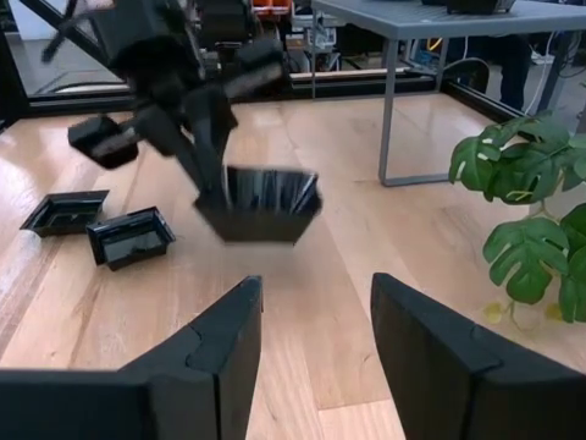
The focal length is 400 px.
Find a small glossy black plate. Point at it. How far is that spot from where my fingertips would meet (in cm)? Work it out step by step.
Where the fingertips would meet: at (310, 289), depth ≈ 10.9 cm
Small glossy black plate: at (66, 212), depth ≈ 37.0 cm
Forward = object depth − fingertip depth = 37.0 − 10.9 = 26.1 cm
Right of the fingertips ≈ -20.4 cm
Down from the fingertips ≈ -2.8 cm
Distance = √(forward² + right² + down²) = √(26.1² + (-20.4)² + (-2.8)²) = 33.2 cm
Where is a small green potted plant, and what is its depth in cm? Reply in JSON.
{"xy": [573, 246], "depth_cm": 23.6}
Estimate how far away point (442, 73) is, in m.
0.680
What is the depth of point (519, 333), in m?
0.251
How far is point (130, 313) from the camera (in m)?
0.275
